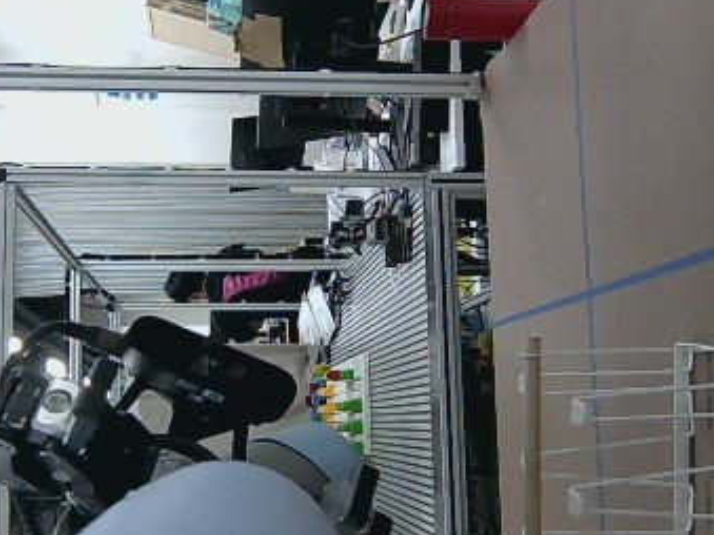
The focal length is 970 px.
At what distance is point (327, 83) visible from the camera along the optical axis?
1.496m

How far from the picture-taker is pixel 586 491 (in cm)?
115.1

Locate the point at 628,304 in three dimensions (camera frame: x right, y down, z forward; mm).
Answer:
(284, 39, 1034)

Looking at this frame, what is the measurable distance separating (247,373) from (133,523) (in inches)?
12.95

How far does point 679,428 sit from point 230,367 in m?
0.571

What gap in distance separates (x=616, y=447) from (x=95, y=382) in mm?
723

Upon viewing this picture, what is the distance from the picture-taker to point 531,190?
1343 mm

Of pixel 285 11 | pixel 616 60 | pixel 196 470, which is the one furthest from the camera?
pixel 285 11

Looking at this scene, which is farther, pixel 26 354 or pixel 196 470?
pixel 26 354

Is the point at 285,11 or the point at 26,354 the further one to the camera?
the point at 285,11

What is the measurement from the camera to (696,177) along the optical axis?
2.921 feet

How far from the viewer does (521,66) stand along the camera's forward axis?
1381mm

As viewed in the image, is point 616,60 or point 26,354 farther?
point 616,60

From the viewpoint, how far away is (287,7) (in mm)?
2263

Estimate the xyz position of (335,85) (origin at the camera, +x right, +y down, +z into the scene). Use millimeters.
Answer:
(-33, -279, 1498)

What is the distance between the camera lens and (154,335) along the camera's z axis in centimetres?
47.4

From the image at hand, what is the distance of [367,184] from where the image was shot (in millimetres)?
2195

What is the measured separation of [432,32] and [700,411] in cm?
73.7

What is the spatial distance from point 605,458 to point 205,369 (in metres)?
0.723

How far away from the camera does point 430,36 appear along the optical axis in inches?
55.90

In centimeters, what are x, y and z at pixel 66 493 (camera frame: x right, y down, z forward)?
(-14.6, 11.4, 47.9)

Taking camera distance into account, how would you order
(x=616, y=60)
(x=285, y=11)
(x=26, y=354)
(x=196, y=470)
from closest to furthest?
(x=196, y=470) < (x=26, y=354) < (x=616, y=60) < (x=285, y=11)

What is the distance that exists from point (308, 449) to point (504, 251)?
0.929 metres
